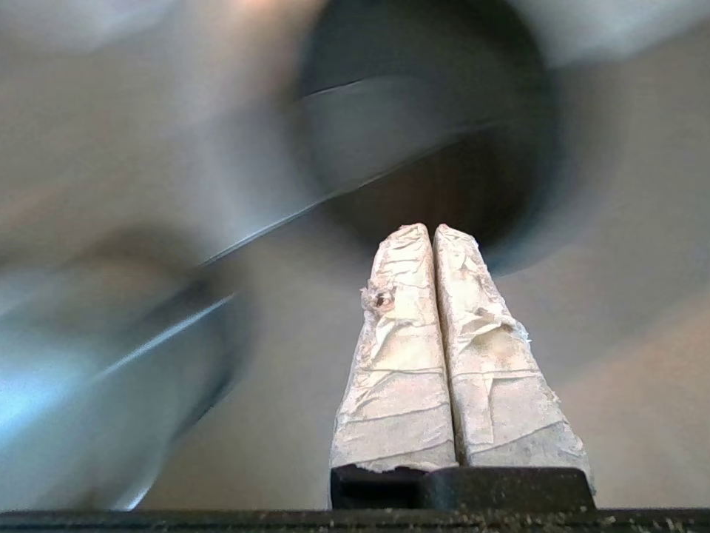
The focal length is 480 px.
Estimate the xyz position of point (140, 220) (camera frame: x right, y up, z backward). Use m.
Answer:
(-0.250, 0.053, -0.577)

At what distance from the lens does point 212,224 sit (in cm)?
58.6

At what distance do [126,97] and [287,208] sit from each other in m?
0.22

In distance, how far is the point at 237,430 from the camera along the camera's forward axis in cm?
59.2

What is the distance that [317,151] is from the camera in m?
0.61

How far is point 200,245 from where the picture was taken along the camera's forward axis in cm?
58.5

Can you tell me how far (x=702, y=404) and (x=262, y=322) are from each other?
639 mm

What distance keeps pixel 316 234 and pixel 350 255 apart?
1.95 inches

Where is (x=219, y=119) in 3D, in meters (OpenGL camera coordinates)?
(-0.161, 0.175, -0.583)

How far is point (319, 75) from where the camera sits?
0.60 meters

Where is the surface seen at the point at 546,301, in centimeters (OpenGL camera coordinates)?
(25.9, -4.8, -63.3)

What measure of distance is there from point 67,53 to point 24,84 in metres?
0.06

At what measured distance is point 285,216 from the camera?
599mm

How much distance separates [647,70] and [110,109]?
0.70 m

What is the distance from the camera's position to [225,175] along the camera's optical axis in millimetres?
586

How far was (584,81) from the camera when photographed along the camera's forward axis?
2.088 feet

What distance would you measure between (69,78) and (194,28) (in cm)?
15.2

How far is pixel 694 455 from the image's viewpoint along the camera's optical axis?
2.176 feet
